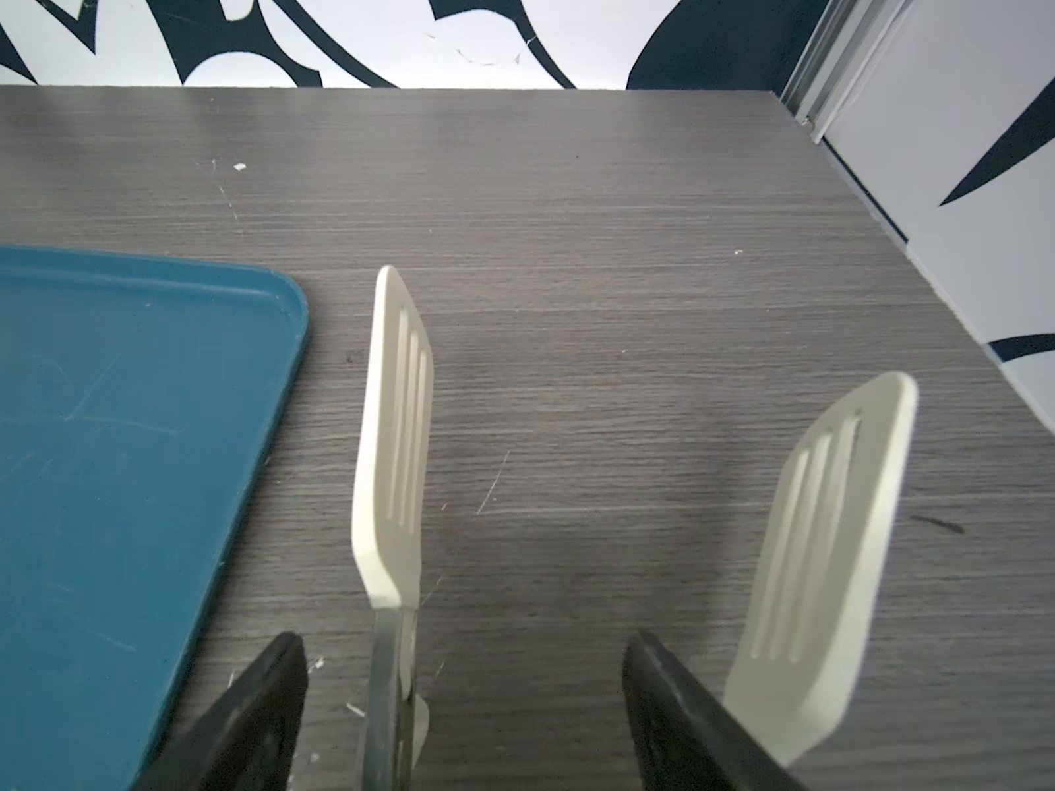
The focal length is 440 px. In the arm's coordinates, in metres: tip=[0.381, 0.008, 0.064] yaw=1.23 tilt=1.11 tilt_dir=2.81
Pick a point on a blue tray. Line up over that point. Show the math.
Blue tray: at (68, 410)
Going straight down, the gripper lands at: (465, 685)
Error right in the image ≈ -0.161 m
Error up in the image ≈ 0.090 m
Image right, in the arm's axes = (cos(yaw), sin(yaw)) = (cos(1.23), sin(1.23)) = (0.334, 0.942)
Image up, in the arm's axes = (-sin(yaw), cos(yaw)) = (-0.942, 0.334)
Move = error right * image right + error up * image up = -0.161 * (0.334, 0.942) + 0.090 * (-0.942, 0.334) = (-0.139, -0.122) m
Goal = tip + move = (0.381, 0.008) + (-0.139, -0.122) = (0.242, -0.114) m
Distance to move = sqrt((-0.139)^2 + (-0.122)^2) = 0.185 m
Lined up before moving (within 0.02 m)? 0.185 >= 0.02, so no
